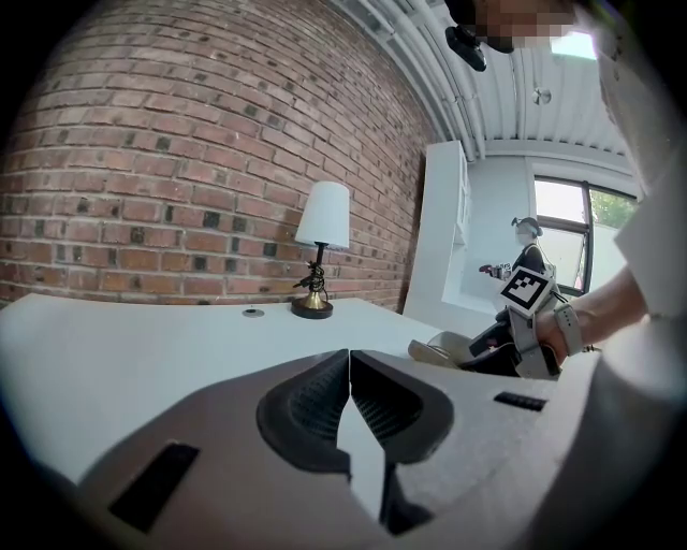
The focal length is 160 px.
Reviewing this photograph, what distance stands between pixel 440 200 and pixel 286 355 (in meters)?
1.179

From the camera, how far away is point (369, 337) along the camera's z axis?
37.9 cm

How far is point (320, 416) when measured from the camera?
0.071 metres

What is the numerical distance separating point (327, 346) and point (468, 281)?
2.025 metres

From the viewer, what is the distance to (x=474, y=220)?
5.361 feet

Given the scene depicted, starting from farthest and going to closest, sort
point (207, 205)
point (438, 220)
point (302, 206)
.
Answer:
point (438, 220), point (302, 206), point (207, 205)

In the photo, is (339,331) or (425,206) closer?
(339,331)

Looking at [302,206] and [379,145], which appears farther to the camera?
[379,145]

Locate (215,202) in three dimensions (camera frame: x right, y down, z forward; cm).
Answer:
(-33.6, -18.2, 33.2)

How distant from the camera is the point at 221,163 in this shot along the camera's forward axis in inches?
12.42

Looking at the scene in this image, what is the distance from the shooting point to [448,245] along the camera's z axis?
905mm

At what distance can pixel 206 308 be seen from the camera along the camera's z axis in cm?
33.4

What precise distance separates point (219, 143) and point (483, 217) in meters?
2.405

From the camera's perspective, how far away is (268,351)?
0.839 ft

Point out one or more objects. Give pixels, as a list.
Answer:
- case (437, 349)

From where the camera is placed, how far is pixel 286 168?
1.446 ft

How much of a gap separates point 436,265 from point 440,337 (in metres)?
0.759

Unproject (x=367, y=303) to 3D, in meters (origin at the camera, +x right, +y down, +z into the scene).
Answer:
(0.096, 0.132, 0.691)
